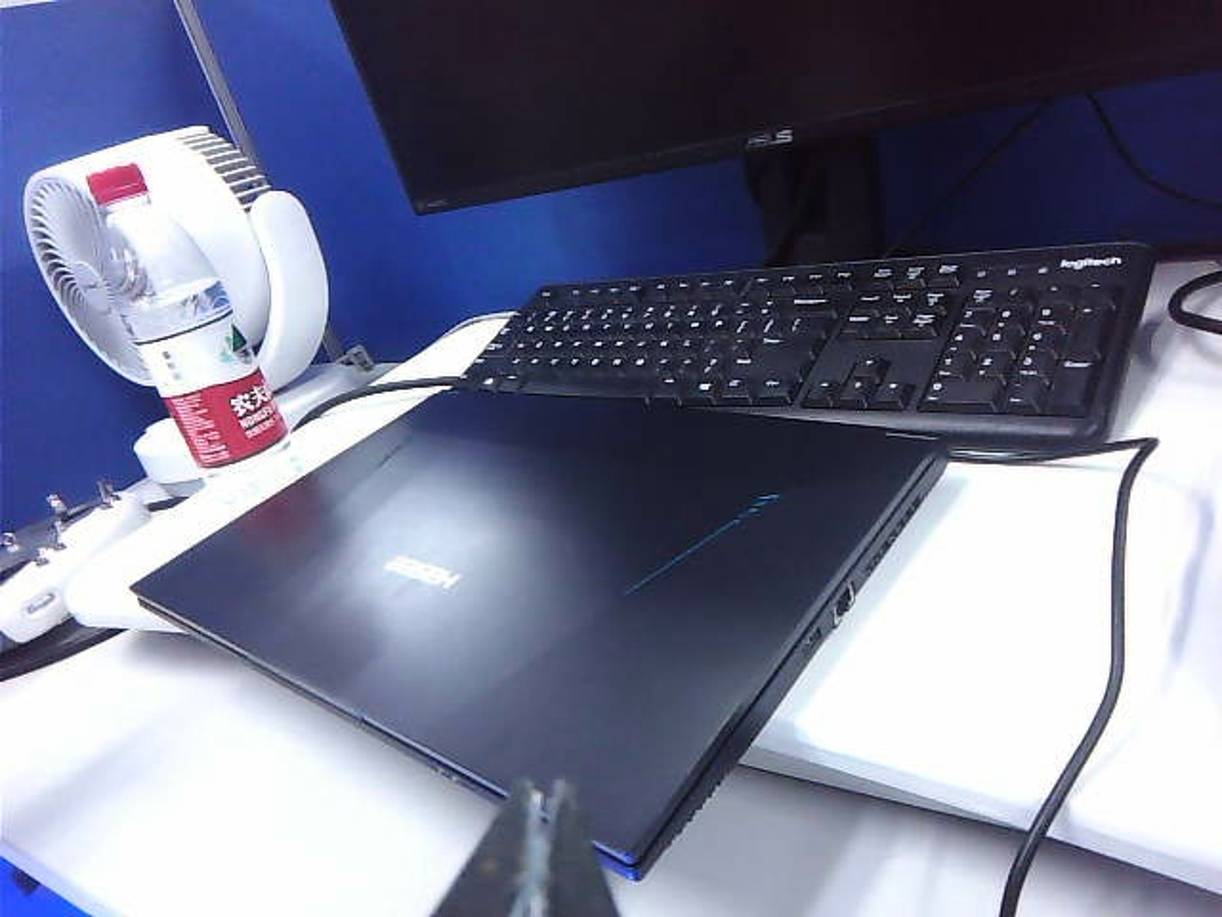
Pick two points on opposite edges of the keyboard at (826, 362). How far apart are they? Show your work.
Actual size ~ 40.7 cm
Endpoints: (479, 388), (1130, 341)
Size in pixels = sqrt((1130 - 479)**2 + (388 - 341)**2) = 653 px
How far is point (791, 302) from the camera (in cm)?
55.3
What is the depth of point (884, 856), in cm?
30.5
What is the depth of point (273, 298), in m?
0.754
